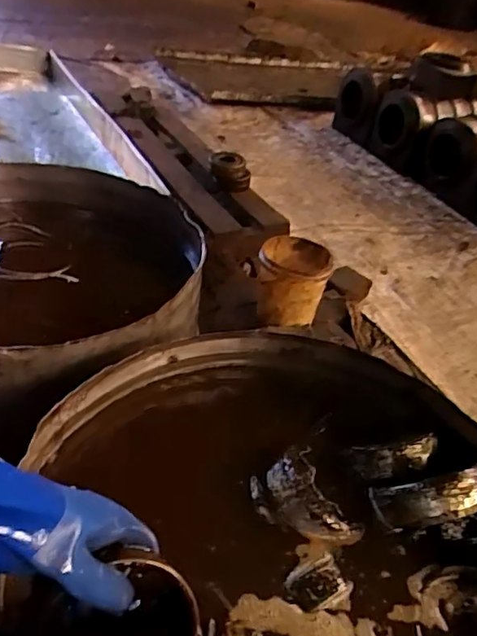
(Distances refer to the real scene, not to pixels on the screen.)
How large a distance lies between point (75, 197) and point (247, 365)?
19.23 inches

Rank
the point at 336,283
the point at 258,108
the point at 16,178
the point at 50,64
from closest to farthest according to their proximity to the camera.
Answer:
the point at 16,178
the point at 336,283
the point at 50,64
the point at 258,108

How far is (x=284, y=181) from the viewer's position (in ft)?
5.140

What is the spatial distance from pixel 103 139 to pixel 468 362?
1.024 metres

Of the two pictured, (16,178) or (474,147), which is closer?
(16,178)

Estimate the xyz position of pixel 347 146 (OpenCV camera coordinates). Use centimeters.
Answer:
(35.0, -55.0, 174.5)

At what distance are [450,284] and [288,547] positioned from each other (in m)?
1.005

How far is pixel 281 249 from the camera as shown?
1.096 m

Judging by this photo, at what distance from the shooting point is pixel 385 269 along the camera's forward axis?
53.57 inches

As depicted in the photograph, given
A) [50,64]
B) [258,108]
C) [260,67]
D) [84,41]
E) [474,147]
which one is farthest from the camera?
[84,41]

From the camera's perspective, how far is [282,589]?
1.616 feet

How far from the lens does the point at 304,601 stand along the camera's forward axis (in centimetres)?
48.6

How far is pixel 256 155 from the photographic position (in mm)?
1683

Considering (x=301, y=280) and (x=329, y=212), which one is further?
(x=329, y=212)

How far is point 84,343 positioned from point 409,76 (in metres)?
1.412

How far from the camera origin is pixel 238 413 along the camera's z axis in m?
0.680

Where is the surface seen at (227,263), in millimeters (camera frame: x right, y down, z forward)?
(-24, -121, 1204)

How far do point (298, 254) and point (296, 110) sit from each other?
952 mm

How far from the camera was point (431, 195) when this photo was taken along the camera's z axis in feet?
5.304

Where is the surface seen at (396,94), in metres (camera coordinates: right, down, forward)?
(0.470, -0.661, 1.607)

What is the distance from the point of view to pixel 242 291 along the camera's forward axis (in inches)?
47.94

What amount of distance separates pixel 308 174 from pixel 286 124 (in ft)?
0.927
